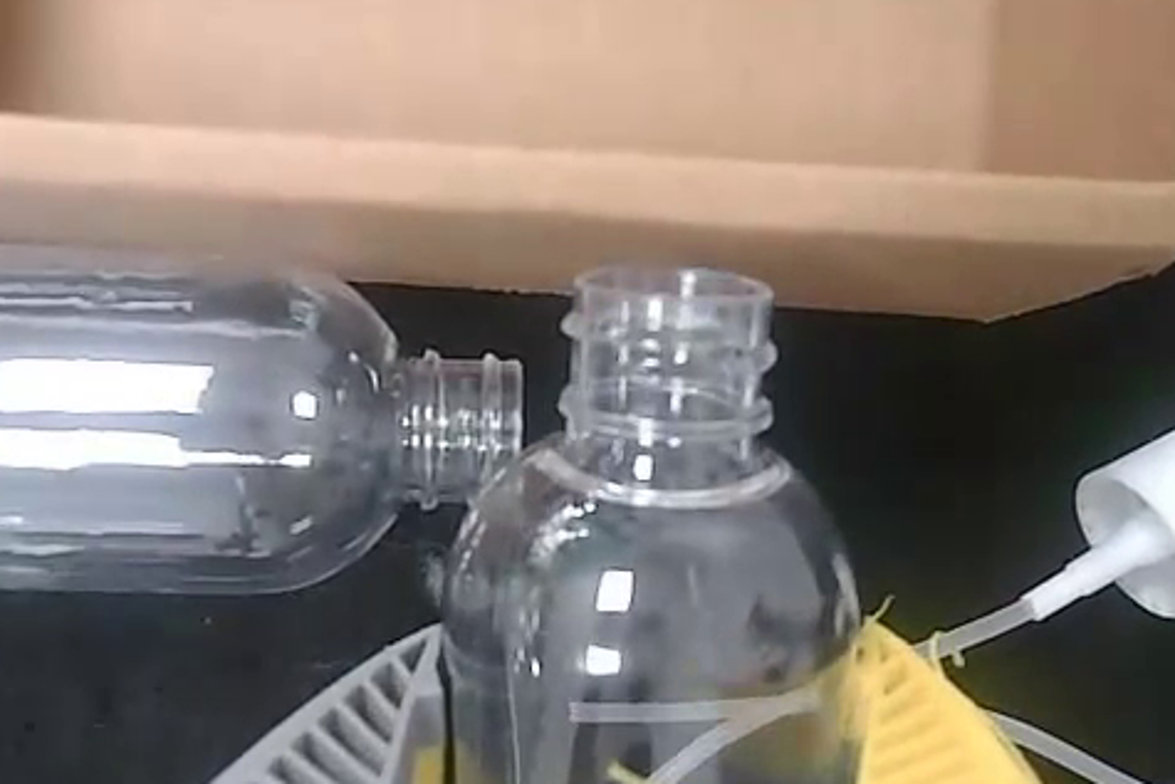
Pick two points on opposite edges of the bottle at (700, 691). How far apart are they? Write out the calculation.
Physical span ~ 3.9 cm
Edge pixels: (450, 690), (839, 692)
Span in pixels = sqrt((839 - 450)**2 + (692 - 690)**2) = 389 px
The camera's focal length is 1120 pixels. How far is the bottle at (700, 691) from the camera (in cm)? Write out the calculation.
Depth = focal length * physical span / span in pixels = 1120 * 3.9 / 389 = 11.2 cm
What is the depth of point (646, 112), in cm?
17.1
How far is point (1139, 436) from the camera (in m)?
0.18
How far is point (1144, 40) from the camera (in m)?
0.13
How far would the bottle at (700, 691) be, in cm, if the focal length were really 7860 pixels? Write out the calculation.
Depth = focal length * physical span / span in pixels = 7860 * 3.9 / 389 = 78.8 cm
